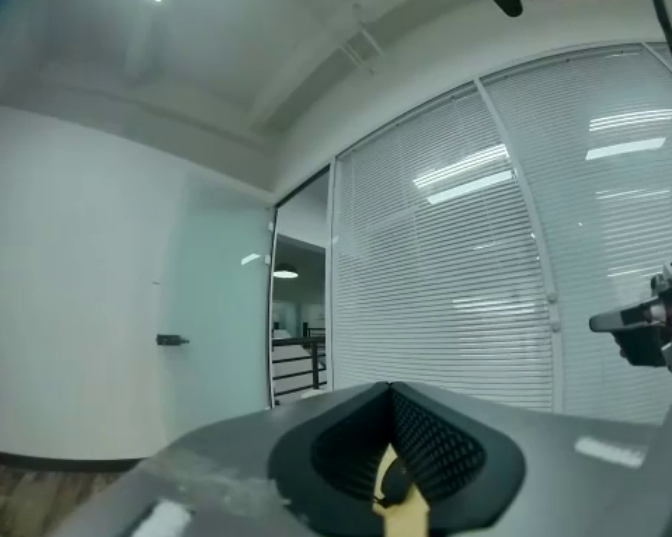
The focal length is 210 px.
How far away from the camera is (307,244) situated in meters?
2.812

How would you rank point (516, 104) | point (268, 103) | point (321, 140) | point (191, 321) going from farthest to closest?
point (268, 103), point (321, 140), point (191, 321), point (516, 104)

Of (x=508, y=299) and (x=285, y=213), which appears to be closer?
(x=508, y=299)

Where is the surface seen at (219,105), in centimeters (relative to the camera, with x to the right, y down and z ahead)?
(-139.9, -181.6, 200.5)

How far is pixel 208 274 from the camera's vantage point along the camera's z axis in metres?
1.675

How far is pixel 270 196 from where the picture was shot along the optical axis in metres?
2.197

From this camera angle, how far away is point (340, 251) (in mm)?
1329

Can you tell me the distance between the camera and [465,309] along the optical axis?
0.739 metres

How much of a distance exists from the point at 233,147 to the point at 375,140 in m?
1.665

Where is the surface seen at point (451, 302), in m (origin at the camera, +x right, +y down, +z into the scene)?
(0.475, 0.143, 0.790)

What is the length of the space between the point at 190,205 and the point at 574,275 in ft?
7.997

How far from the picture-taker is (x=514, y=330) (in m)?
0.581

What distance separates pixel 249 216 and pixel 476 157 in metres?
1.908

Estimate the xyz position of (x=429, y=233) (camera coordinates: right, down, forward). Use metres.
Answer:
(0.434, -0.168, 0.915)

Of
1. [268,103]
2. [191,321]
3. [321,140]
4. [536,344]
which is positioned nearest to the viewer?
[536,344]

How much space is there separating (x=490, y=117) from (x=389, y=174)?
633mm

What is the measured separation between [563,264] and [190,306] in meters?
2.210

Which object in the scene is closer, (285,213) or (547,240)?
(547,240)

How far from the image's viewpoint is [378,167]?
1.240 m

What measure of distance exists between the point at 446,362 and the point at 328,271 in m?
0.861

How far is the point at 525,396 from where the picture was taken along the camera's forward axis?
1.629 ft

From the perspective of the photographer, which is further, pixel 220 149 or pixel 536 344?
pixel 220 149

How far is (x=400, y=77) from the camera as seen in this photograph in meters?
1.192
